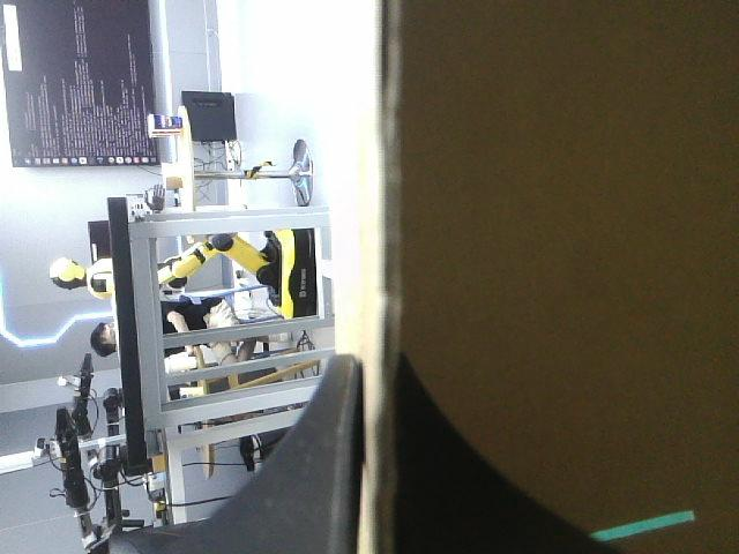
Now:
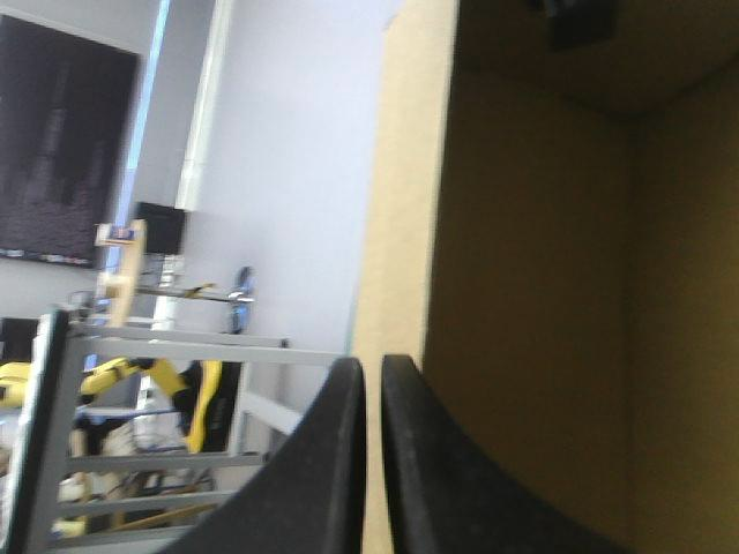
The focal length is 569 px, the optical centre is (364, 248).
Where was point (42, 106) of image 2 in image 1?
[63, 7]
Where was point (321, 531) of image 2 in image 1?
on the gripper
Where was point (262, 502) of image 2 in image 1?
on the gripper
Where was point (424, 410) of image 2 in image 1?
on the gripper
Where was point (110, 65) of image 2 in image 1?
out of view
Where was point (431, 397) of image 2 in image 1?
on the gripper
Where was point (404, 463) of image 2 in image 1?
on the gripper
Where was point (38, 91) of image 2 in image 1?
out of view
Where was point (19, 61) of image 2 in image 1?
out of view
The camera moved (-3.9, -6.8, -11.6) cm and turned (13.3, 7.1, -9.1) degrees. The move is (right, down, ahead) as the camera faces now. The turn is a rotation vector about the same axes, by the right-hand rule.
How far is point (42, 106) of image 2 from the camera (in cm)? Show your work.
In image 1: (63, 7)
Lens distortion: small
Corrected for the turn = (63, 7) rotated by (-13.3, -7.1, 9.1) degrees = (27, 91)
Parallax in x = 27 - 42 = -15 px
Pixels from centre = 27 - 364 = -337 px
Depth = (focal length × move right - pixels from centre × move ahead) / parallax = (569 × (-3.9) - (-337) × (-11.6)) / (-15) = (-2219.1 - 3909.2) / (-15) = -6128.3 / (-15) = 408.6 cm
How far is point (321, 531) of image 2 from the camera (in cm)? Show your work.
In image 1: it moves with the camera, so can't triangulate
Estimated depth ≈ 6.2 cm
